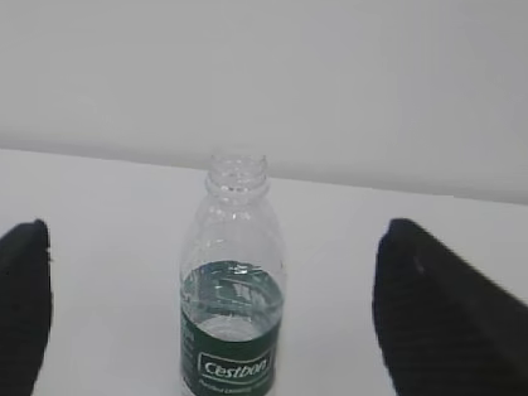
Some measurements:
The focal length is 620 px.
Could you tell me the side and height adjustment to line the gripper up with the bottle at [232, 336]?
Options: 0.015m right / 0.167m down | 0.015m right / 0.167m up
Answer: 0.015m right / 0.167m down
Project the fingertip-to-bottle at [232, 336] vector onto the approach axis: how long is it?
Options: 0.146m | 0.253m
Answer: 0.146m
